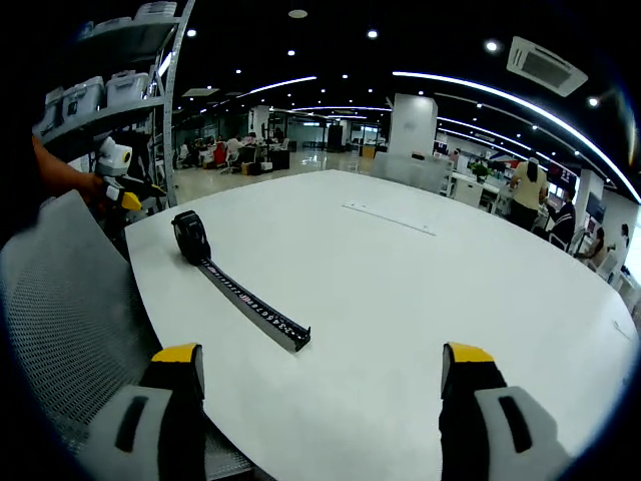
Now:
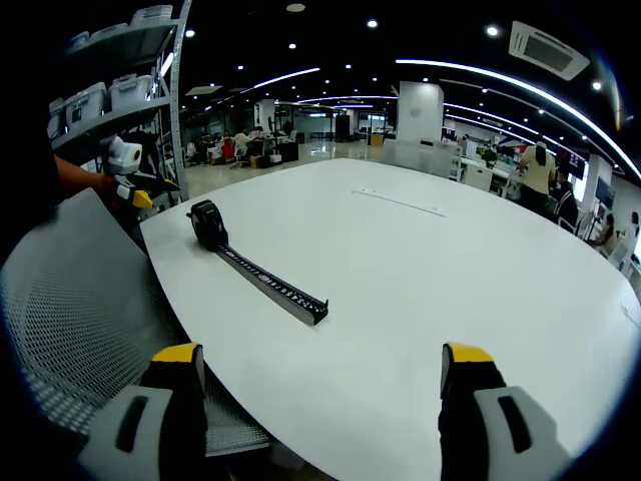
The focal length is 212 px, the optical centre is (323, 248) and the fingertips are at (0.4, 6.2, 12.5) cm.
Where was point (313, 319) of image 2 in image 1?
[294, 346]
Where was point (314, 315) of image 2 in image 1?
[296, 342]
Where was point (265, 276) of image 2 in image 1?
[247, 296]
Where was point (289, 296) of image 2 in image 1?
[271, 320]
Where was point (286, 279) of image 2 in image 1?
[268, 301]
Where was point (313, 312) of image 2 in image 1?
[295, 338]
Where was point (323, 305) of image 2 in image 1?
[305, 331]
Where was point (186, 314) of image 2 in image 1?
[165, 331]
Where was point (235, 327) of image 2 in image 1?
[215, 349]
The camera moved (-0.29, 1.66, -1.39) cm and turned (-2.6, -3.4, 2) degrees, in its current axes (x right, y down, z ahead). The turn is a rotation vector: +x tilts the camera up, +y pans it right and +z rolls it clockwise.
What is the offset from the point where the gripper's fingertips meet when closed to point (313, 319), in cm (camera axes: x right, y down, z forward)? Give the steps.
Match in image 1: (294, 346)
Lens distortion: too large to triangulate
Depth by eye ≈ 22.9 cm
Right of the camera ≈ -1.2 cm
Down from the camera ≈ 8.0 cm
Offset = (right, down, depth) − fingertips = (-1.2, 8.0, 22.9) − (0.4, 6.2, 12.5) = (-1.6, 1.8, 10.4) cm
Would the fingertips close on that exact spot? no
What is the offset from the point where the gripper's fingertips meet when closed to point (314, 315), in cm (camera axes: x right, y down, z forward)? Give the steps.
Match in image 1: (296, 342)
Lens distortion: too large to triangulate
Depth by eye ≈ 22.9 cm
Right of the camera ≈ -1.0 cm
Down from the camera ≈ 7.5 cm
Offset = (right, down, depth) − fingertips = (-1.0, 7.5, 22.9) − (0.4, 6.2, 12.5) = (-1.4, 1.3, 10.4) cm
Would the fingertips close on that exact spot? no
